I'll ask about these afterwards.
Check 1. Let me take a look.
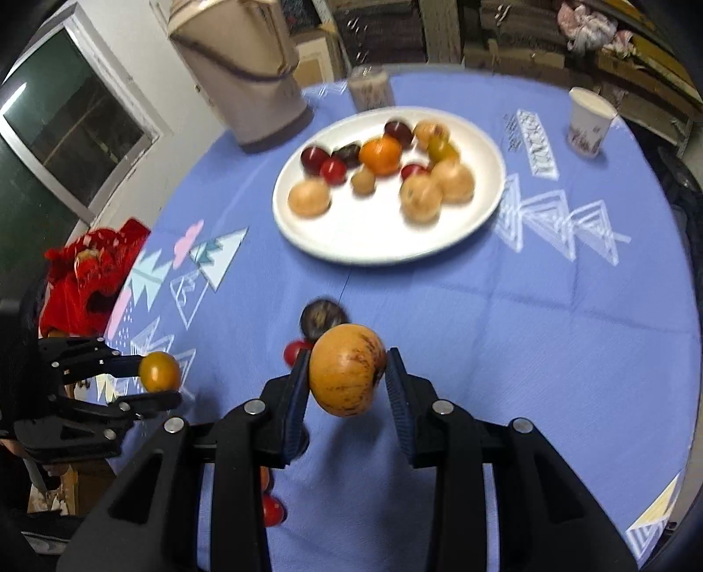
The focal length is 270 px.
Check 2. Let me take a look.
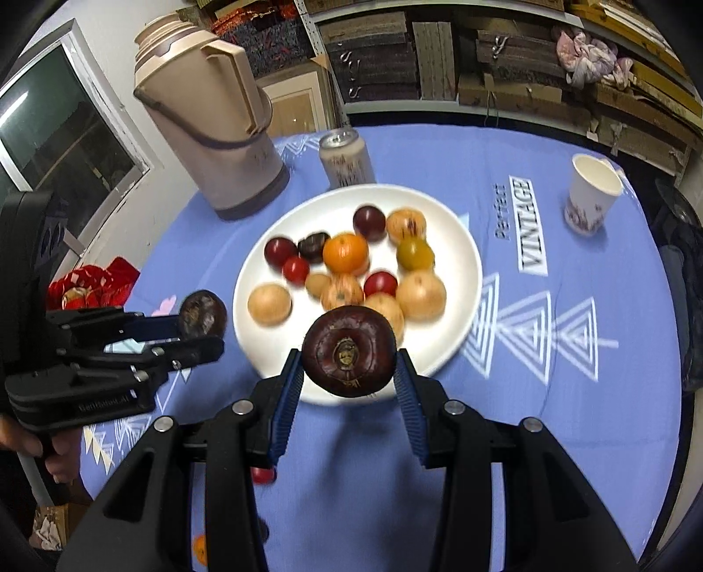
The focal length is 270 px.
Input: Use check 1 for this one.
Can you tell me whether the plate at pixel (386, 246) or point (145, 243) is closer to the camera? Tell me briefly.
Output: The plate at pixel (386, 246) is in front.
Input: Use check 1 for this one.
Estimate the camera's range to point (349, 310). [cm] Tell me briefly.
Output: 23.7 cm or so.
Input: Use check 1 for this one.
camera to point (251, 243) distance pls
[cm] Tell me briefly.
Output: Estimated at 31.6 cm.
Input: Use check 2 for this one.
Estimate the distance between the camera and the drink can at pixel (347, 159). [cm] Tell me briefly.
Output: I'd say 31.1 cm.
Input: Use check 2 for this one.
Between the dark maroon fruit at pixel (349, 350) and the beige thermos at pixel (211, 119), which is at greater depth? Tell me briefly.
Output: The beige thermos, I'd say.
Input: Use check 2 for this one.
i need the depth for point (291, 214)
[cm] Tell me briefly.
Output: I'd estimate 33.2 cm.
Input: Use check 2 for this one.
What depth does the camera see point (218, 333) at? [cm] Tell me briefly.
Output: Approximately 16.1 cm.
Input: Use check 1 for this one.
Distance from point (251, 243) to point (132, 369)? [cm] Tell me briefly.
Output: I get 20.4 cm.
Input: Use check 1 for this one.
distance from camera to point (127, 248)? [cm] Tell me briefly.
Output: It's roughly 58.0 cm from the lens.
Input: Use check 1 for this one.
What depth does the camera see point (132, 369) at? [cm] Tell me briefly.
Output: I'd estimate 16.5 cm.
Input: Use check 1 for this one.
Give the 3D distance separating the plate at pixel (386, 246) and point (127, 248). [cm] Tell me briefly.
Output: approx 75.3 cm
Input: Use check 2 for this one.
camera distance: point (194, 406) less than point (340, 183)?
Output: yes
